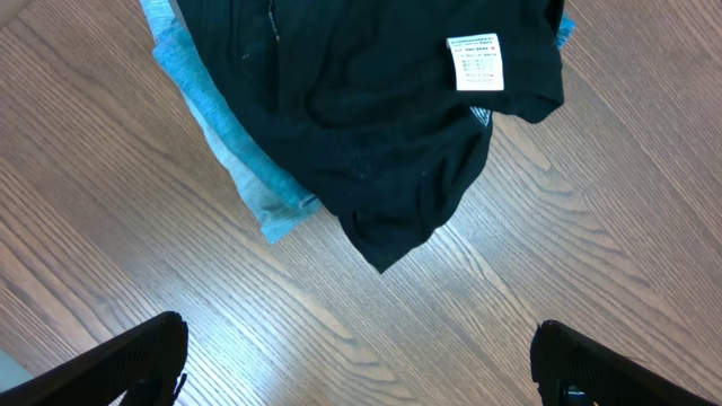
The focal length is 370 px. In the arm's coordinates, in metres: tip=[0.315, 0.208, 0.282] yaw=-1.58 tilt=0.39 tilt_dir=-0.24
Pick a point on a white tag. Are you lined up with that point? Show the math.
White tag: pixel (477, 60)
Spot straight below the gripper: (339, 230)
Error right in the image ≈ 0.067 m
Error up in the image ≈ 0.101 m
Image right, in the arm's axes = (cos(yaw), sin(yaw)) = (cos(-1.58), sin(-1.58)) = (-0.009, -1.000)
Image up, in the arm's axes = (-sin(yaw), cos(yaw)) = (1.000, -0.009)
Move = error right * image right + error up * image up = 0.067 * (-0.009, -1.000) + 0.101 * (1.000, -0.009) = (0.100, -0.068) m
Target = tip + move = (0.315, 0.208) + (0.100, -0.068) = (0.415, 0.140) m
Distance to move = sqrt(0.100^2 + (-0.068)^2) = 0.121 m
Lined up (within 0.02 m)? 0.121 >= 0.02, so no
